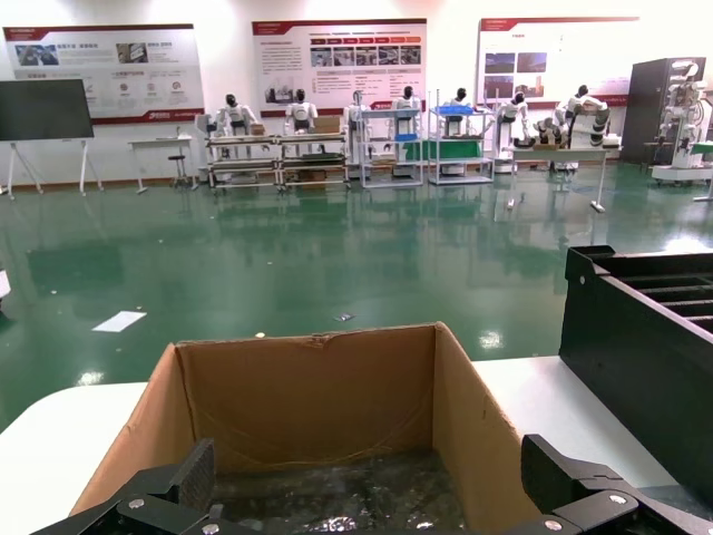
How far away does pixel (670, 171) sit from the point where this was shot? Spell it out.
Five hundred forty-two centimetres.
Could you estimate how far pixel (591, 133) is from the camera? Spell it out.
Four hundred twenty centimetres.
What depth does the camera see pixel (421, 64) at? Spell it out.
Six hundred twenty-two centimetres.
